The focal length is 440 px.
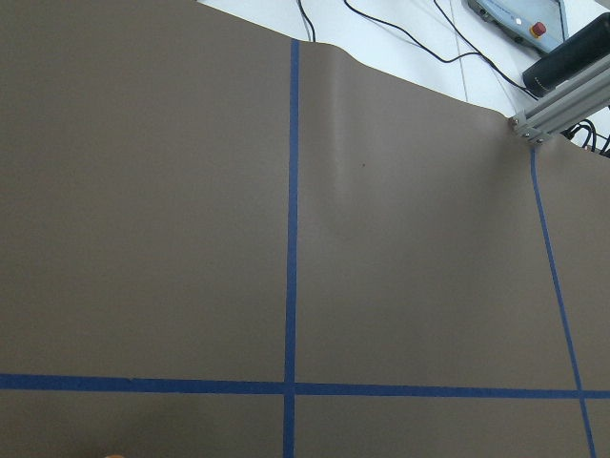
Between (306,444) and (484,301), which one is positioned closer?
(306,444)

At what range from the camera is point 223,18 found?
0.495 m

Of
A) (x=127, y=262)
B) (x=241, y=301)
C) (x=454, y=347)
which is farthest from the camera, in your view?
(x=454, y=347)

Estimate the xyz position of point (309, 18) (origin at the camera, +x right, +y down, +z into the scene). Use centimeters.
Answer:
(0.7, -34.5, 71.9)

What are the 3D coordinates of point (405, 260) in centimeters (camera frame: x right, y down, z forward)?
(11.3, 3.3, 49.7)

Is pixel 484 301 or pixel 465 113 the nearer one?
pixel 484 301

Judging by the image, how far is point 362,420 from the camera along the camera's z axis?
0.410 m

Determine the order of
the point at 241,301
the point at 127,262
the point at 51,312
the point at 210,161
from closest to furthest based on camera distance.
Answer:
the point at 51,312, the point at 127,262, the point at 241,301, the point at 210,161

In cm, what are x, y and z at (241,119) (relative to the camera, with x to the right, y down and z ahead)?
(-6.6, -11.6, 46.0)

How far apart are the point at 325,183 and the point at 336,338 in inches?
6.49

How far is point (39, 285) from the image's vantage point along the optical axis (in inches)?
12.99

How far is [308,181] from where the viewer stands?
47.3cm

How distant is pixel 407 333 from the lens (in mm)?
465

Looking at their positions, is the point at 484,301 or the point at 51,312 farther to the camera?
the point at 484,301

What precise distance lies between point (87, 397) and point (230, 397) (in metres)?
0.107

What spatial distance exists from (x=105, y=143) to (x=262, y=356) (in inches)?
9.14

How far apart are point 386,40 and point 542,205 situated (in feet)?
1.285

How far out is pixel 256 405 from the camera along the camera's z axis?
0.372m

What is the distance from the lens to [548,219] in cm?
64.2

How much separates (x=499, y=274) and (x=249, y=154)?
34.8 cm

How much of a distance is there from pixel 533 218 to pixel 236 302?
457 millimetres

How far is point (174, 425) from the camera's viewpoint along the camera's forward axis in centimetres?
34.0

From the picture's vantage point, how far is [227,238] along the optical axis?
41.0 centimetres
